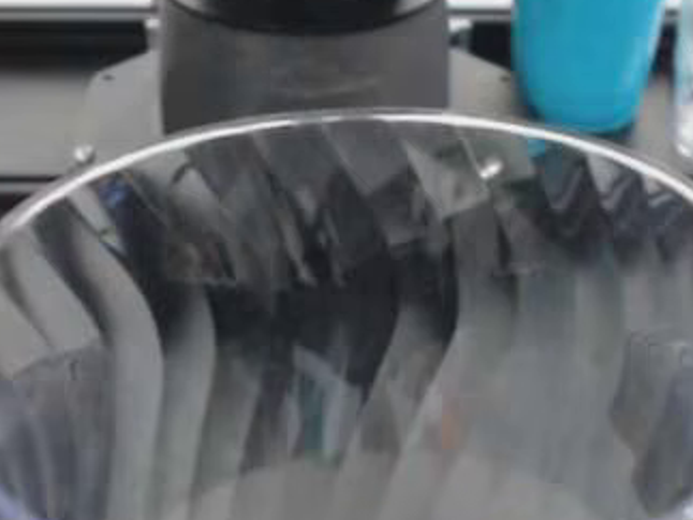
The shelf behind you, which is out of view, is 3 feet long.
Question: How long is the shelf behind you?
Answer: The shelf behind me is 3 feet long.

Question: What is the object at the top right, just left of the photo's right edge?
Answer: A blue cup

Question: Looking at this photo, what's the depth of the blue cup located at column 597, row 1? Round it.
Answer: 61 cm

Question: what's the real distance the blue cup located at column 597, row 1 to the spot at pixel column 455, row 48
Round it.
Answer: 10 cm

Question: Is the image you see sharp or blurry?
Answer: The image is rather blurry and lacks fine detail.

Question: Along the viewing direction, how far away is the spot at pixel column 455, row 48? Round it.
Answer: 69 cm

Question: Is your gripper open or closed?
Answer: I can't tell, because no gripper fingers are clearly visible in this photo.

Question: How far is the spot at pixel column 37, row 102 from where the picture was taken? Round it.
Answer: 66 cm

